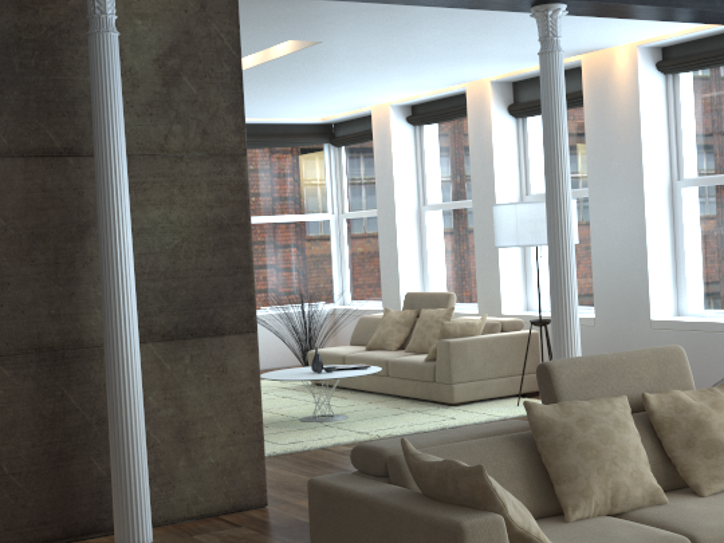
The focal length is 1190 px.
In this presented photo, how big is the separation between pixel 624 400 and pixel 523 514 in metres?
1.07

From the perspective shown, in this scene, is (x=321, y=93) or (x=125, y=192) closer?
(x=125, y=192)

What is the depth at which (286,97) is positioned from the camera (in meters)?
12.2

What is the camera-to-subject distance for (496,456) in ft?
14.8

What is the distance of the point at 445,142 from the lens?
43.3 feet

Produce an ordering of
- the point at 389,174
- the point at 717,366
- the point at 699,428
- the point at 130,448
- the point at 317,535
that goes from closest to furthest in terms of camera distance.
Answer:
the point at 317,535 < the point at 699,428 < the point at 130,448 < the point at 717,366 < the point at 389,174

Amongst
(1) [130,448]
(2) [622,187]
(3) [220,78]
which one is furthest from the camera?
(2) [622,187]

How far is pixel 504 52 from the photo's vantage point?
10035 millimetres

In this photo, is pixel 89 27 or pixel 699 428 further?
pixel 89 27

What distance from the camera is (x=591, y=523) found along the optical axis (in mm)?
4379

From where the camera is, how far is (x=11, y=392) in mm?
6002

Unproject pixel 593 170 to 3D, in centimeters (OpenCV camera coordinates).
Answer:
(207, -90, 1066)

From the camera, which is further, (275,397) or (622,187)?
(275,397)

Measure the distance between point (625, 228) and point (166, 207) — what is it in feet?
16.9

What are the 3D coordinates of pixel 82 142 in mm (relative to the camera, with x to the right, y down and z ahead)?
(-1463, -674, 6204)

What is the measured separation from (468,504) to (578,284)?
7765 millimetres

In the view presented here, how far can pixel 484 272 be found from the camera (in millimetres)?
12116

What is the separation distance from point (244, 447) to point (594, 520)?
272 cm

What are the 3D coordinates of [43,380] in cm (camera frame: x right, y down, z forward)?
(-164, 56, 609)

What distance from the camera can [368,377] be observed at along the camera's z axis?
1136cm

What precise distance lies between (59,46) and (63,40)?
0.12 ft

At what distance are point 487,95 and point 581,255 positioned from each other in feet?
6.19

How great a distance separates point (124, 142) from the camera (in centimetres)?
603
